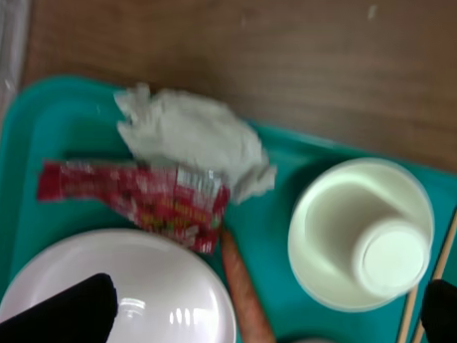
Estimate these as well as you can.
So, the plate @ (175,320) or the red wrapper, which would you say is farther from the gripper's fingertips? plate
To reach the tray @ (65,115), does the red wrapper need to go left or right, judging by the image? left
The direction from the red wrapper to the tray @ (65,115) in the image: down or up? up
